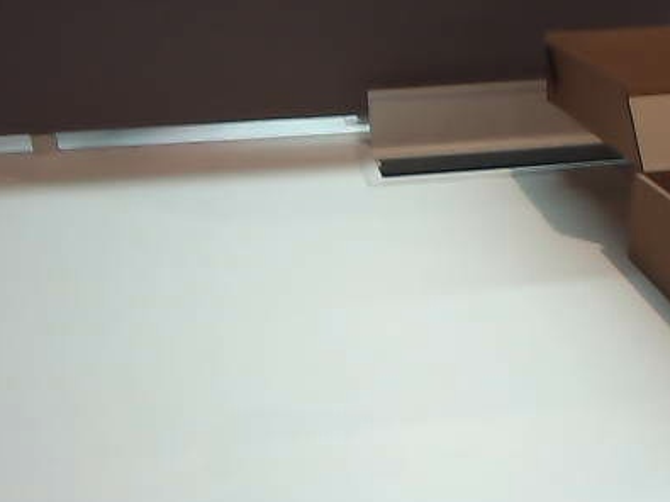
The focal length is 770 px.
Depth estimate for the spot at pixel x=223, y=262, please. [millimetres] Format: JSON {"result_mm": 545}
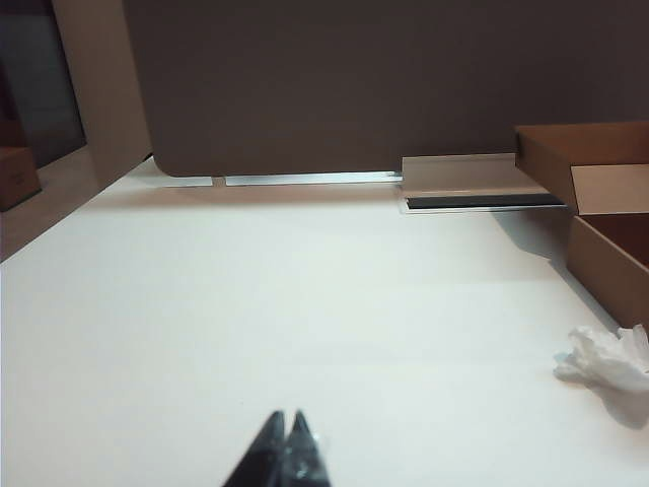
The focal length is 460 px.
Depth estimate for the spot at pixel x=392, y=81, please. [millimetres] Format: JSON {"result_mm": 707}
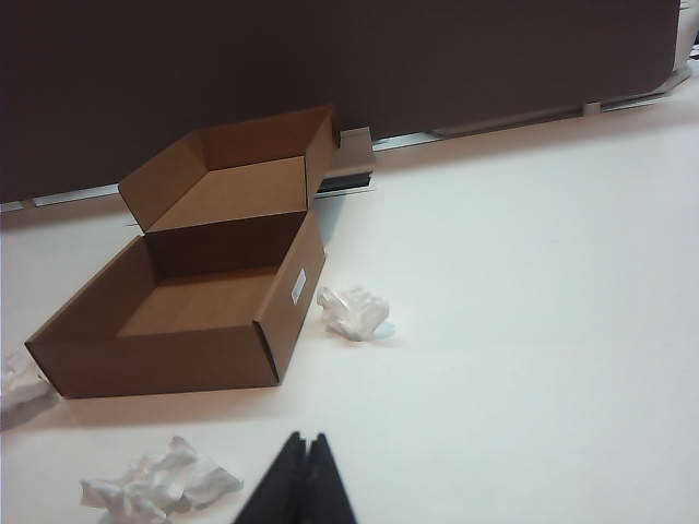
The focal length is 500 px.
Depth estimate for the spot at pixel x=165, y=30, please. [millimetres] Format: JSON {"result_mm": 710}
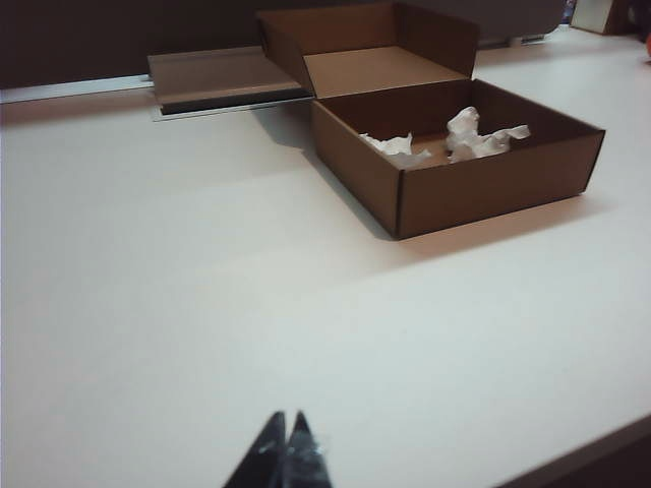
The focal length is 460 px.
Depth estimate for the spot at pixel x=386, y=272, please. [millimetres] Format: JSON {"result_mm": 344}
